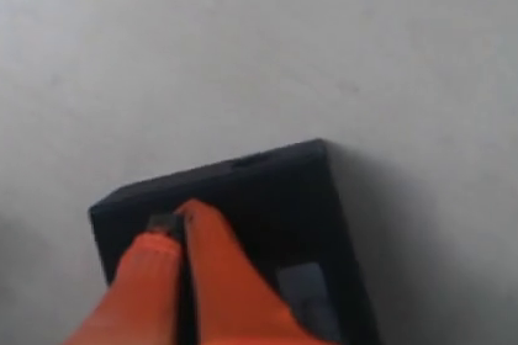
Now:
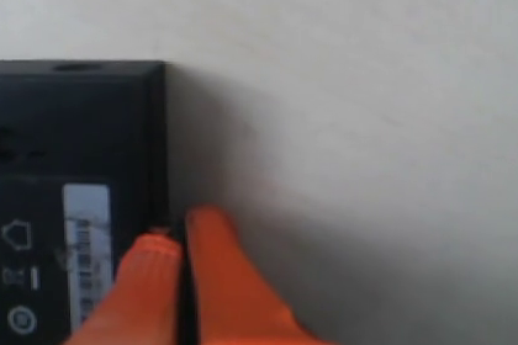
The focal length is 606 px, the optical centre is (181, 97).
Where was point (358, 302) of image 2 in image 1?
out of view
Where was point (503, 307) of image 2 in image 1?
out of view
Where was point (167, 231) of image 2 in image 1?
on the gripper
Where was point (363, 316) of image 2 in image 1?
out of view
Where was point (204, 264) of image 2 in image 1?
on the gripper
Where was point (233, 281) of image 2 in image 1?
on the gripper
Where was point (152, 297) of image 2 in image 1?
on the gripper
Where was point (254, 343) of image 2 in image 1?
on the gripper
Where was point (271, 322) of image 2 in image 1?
on the gripper
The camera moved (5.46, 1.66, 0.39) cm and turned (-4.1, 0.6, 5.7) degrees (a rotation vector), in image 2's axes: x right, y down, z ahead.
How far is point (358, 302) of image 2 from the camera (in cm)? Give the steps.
Same point in image 1: out of view, so can't triangulate
Estimated depth ≈ 13.4 cm
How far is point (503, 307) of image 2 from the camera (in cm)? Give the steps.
Same point in image 1: out of view, so can't triangulate
Estimated depth ≈ 12.7 cm
